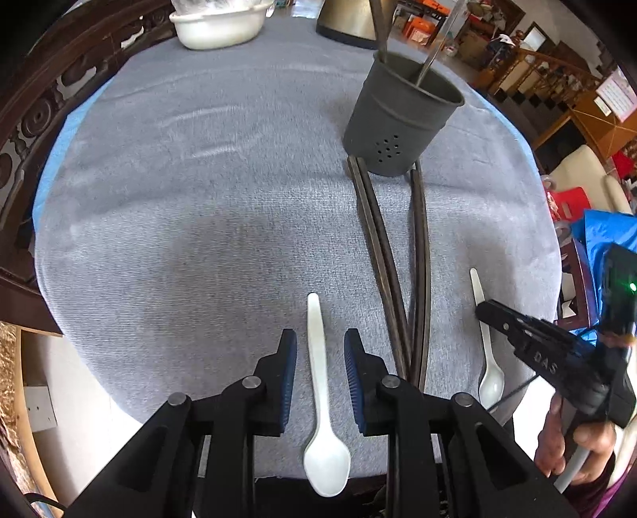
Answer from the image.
What is the direct line distance between pixel 133,328 and pixel 282,377?
[1] 120 millimeters
[2] 75 millimeters
[3] 195 millimeters
=> [1] 120 millimeters
Compute the depth of pixel 254,283 in camera coordinates.
[1] 155 millimeters
[2] 308 millimeters
=> [1] 155 millimeters
Tell me the depth offset from pixel 282,377 to pixel 393,153.
[1] 209 millimeters
[2] 100 millimeters
[3] 433 millimeters
[4] 48 millimeters
=> [2] 100 millimeters
Judging from the image, how far is pixel 231,128 from pixel 393,153?
[1] 102 millimeters
[2] 147 millimeters
[3] 70 millimeters
=> [2] 147 millimeters
Pixel 202,330 is how far from pixel 169,271?
[1] 186 millimeters
[2] 47 millimeters
[3] 93 millimeters
[4] 370 millimeters
=> [2] 47 millimeters
Can you tell me which is farther away, pixel 231,128 or pixel 133,328?
[1] pixel 231,128
[2] pixel 133,328
=> [1] pixel 231,128
is pixel 169,271 closer than 220 millimeters to the camera
[1] Yes
[2] No
=> [1] Yes
I want to know how far pixel 202,330 is from the camera.
[1] 306 millimeters
[2] 672 millimeters
[3] 63 millimeters
[4] 139 millimeters
=> [4] 139 millimeters
